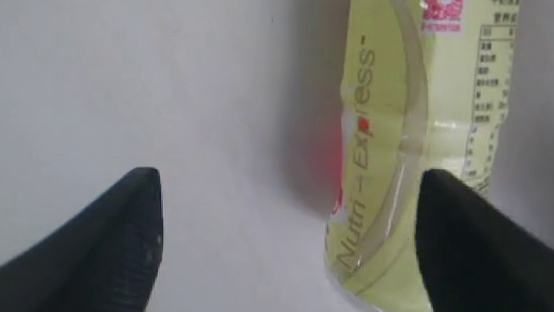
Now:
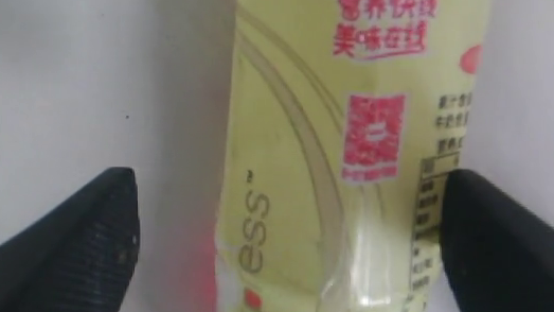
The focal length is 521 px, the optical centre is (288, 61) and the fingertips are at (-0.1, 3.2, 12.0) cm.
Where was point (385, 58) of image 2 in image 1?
out of view
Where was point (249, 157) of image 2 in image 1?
[362, 26]
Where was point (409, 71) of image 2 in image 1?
out of view
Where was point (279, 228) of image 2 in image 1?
[380, 70]
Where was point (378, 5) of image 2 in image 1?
out of view
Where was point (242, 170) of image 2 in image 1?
[357, 36]
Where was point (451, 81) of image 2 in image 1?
out of view
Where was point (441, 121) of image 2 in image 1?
out of view
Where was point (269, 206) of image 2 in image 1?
[374, 57]
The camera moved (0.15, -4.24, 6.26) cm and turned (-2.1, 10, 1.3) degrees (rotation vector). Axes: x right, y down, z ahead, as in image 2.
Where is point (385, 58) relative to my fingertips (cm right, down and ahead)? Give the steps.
In image 1: out of view, so can't triangulate
Depth by eye ≈ 10.7 cm
Right of the camera = (x − centre x) × depth / focal length = (385 − 288) × 10.7 / 521 = 2.0 cm
Down from the camera = (y − centre y) × depth / focal length = (58 − 61) × 10.7 / 521 = -0.1 cm
Offset = (right, down, depth) − fingertips = (2.0, -0.1, 10.7) − (-0.1, 3.2, 12.0) = (2.1, -3.3, -1.3) cm
Would the fingertips close on that exact spot? no
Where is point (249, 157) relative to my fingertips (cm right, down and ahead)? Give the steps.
In image 1: (362, 26)
Lens distortion: small
Corrected for the turn = (362, 26) rotated by (2.1, -10, -1.3) degrees = (270, 6)
Shift in y = 6 − 157 = -151 px
Pixels from centre = 6 − 61 = -55 px
Depth = (focal length × move down − pixels from centre × move ahead) / shift = (521 × (-4.24) − (-55) × 6.26) / (-151) = (-2209.04 − (-344.3)) / (-151) = -1864.74 / (-151) = 12.3 cm
Right of the camera = (x − centre x) × depth / focal length = (249 − 288) × 12.3 / 521 = -0.9 cm
Down from the camera = (y − centre y) × depth / focal length = (157 − 61) × 12.3 / 521 = 2.3 cm
Offset = (right, down, depth) − fingertips = (-0.9, 2.3, 12.3) − (-0.1, 3.2, 12.0) = (-0.8, -0.9, 0.3) cm
Would the fingertips close on that exact spot? maybe
